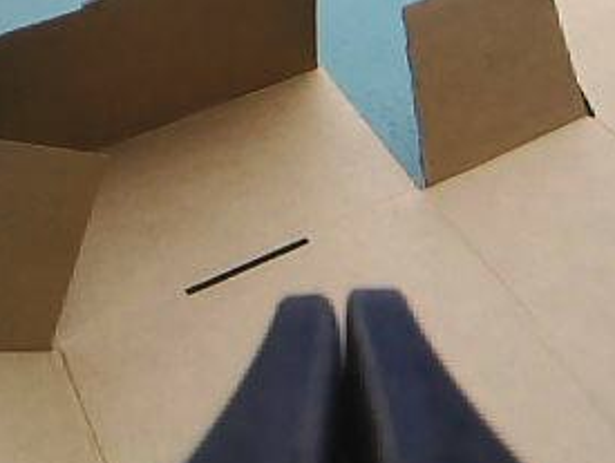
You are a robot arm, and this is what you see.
In this image, the depth of point [376, 173] is roughly 525 mm.
The camera is separated from point [604, 280] by 469 mm.
By my estimate, point [215, 193] is 522 mm from the camera.
Measured from the camera, point [417, 229] is 498 mm away.
Looking through the camera, point [99, 278] is about 491 mm away.
The distance between the lens and point [611, 441] is 418 mm.
Going straight from point [540, 222] to point [604, 280] covers 41 mm.
